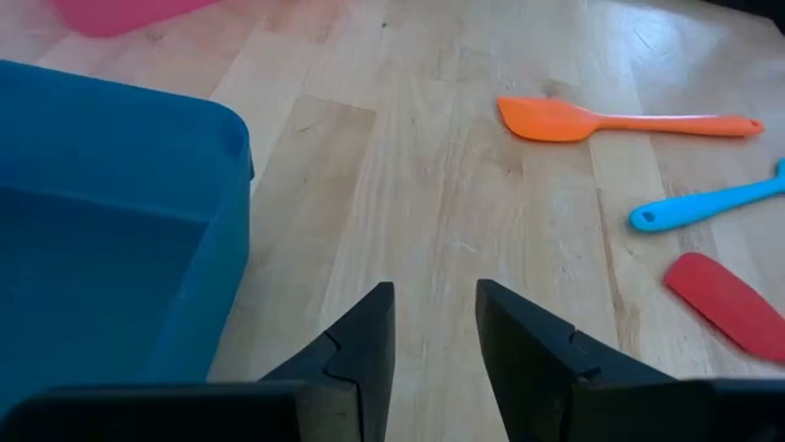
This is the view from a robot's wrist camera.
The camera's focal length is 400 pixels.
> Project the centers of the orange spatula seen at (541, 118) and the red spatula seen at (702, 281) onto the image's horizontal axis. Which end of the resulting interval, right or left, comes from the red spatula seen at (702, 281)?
right
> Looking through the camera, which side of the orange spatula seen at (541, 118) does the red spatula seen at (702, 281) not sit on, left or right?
left
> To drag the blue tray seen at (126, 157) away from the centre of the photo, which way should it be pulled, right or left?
left
